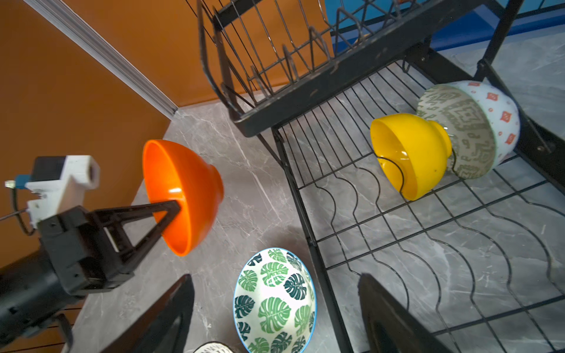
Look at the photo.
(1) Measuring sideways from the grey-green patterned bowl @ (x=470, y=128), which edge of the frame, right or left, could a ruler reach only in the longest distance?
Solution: left
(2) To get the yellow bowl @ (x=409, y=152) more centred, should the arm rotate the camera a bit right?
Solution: yes
